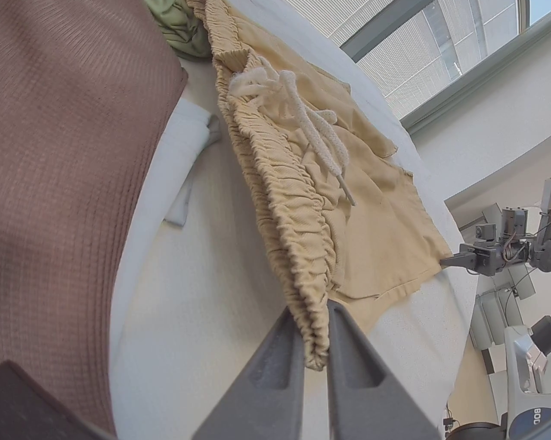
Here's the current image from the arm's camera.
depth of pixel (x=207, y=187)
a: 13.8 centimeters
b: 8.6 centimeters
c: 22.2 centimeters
a

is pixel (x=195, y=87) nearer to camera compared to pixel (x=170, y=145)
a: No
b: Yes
a

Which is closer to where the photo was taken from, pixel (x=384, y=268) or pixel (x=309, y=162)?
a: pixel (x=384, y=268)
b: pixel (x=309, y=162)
b

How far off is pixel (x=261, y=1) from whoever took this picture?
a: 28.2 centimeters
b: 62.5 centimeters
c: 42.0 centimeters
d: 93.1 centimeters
c

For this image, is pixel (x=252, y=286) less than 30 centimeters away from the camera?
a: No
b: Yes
b

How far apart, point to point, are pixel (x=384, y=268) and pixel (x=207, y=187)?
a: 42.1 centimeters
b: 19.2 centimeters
b

